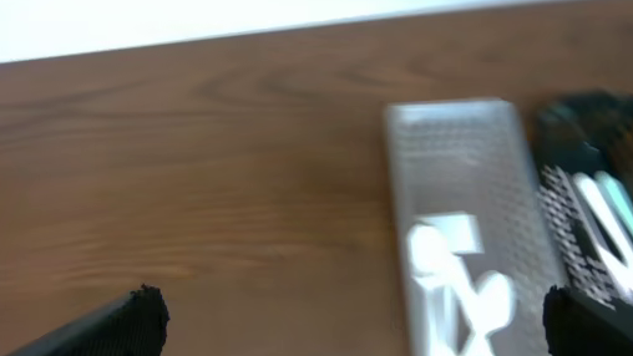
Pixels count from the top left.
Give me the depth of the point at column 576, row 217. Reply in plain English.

Estimated at 434 millimetres.

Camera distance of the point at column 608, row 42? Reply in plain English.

It's about 564 millimetres away.

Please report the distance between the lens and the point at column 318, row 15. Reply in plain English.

I'd say 589 millimetres.

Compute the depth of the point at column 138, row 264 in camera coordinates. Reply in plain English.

Estimated at 464 millimetres.

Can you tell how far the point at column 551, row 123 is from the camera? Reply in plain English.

Somewhere near 434 millimetres.

